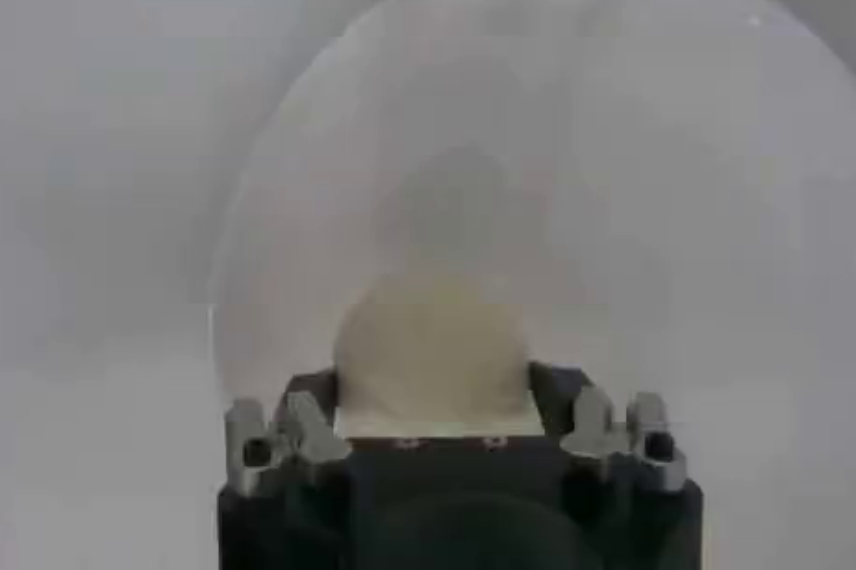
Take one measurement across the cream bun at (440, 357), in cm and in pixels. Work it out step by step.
Physical span ≈ 6.3 cm
Edges: (334, 357), (527, 357)
Apparent span = 527 − 334 = 193 px
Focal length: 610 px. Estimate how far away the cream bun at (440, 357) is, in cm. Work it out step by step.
Depth = focal length × physical span / apparent span = 610 × 6.3 / 193 = 19.9 cm
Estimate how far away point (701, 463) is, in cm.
27.9
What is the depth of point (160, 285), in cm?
25.2
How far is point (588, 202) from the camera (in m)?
0.265
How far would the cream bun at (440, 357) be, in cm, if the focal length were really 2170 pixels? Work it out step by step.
Depth = focal length × physical span / apparent span = 2170 × 6.3 / 193 = 70.8 cm
